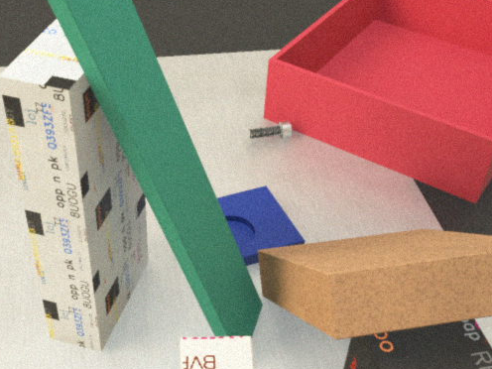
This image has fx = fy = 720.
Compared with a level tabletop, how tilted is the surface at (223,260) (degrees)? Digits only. 68
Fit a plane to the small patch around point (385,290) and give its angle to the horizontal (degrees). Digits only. 49
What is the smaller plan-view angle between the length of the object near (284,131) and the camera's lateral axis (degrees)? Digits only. 16
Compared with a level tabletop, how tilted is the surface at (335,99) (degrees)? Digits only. 90
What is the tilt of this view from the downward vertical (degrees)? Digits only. 50
